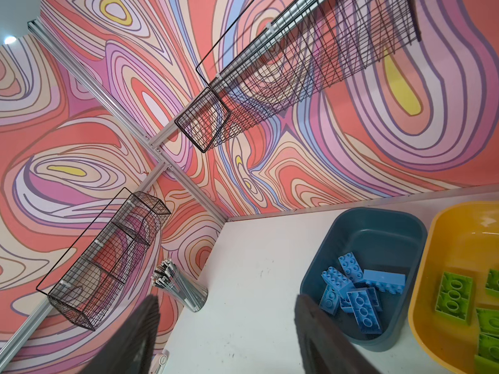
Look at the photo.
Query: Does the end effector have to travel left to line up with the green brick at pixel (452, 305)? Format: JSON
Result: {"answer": false}
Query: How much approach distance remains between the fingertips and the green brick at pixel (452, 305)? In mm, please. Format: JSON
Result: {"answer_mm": 138}
